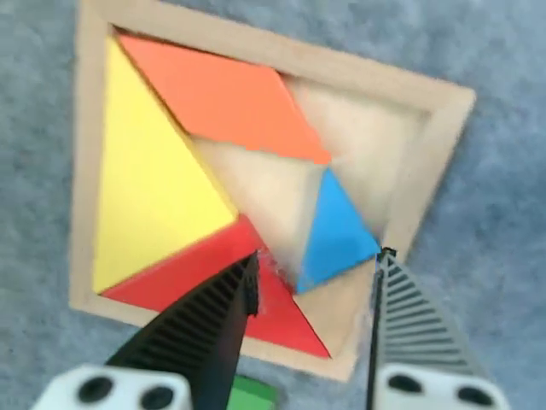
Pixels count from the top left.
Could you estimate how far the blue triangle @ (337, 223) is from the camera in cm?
About 14.1 centimeters.
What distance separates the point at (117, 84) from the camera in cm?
About 12.8 centimeters.
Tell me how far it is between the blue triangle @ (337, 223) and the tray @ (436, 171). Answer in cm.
About 3.8 centimeters.
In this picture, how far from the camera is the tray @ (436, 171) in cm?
About 13.3 centimeters.
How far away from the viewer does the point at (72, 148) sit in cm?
About 14.8 centimeters.
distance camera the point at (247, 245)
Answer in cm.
About 14.6 centimeters.
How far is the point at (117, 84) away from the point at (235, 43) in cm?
About 4.1 centimeters.
